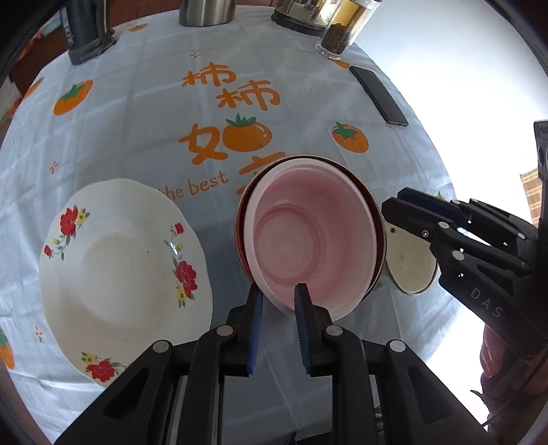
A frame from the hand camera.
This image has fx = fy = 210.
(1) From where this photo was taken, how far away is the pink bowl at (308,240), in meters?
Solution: Its depth is about 0.176 m.
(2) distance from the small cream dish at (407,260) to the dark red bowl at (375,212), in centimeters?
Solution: About 14.0 cm.
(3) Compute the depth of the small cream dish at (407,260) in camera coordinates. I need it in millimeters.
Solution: Looks like 243 mm.
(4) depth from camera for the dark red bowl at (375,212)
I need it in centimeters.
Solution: I'd say 15.7 cm.
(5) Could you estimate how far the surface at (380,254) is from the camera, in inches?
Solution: Roughly 6.0 in from the viewpoint.
